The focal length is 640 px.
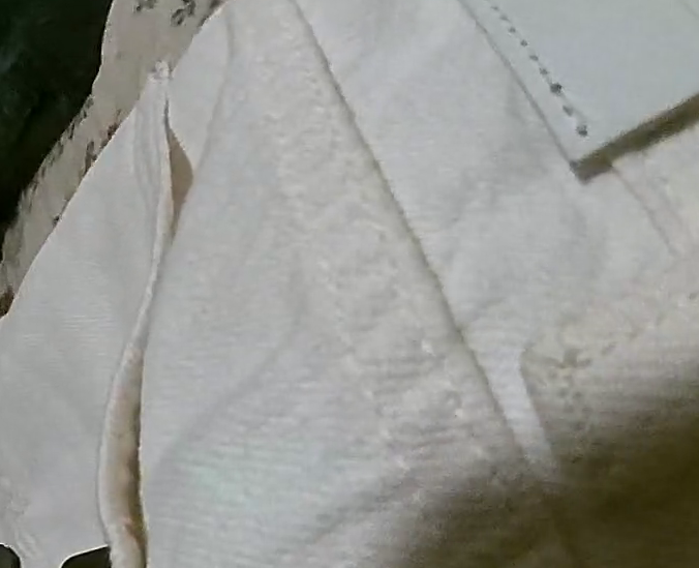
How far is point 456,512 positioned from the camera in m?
0.073

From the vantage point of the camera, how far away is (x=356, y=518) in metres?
0.077

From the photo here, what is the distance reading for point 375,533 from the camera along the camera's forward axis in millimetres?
75

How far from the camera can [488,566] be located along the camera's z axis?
7.0 centimetres

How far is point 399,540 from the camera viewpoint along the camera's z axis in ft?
0.240
